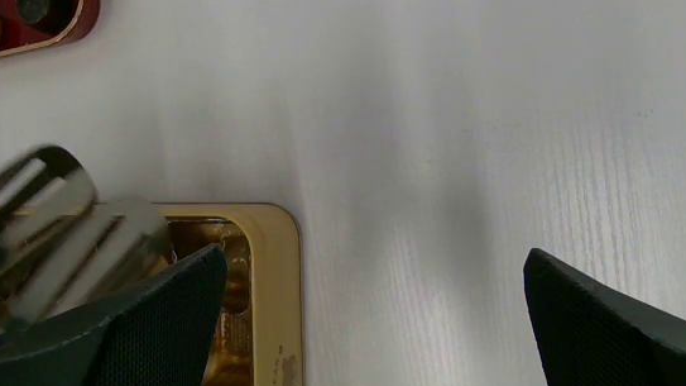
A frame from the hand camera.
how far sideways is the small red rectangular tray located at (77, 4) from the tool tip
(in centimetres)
Roughly 17.6 centimetres to the left.
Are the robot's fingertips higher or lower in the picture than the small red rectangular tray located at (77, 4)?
In the picture, the robot's fingertips appear lower than the small red rectangular tray located at (77, 4).
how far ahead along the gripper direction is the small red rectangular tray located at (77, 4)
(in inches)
Looks like 7.4 inches.
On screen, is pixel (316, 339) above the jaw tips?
No.
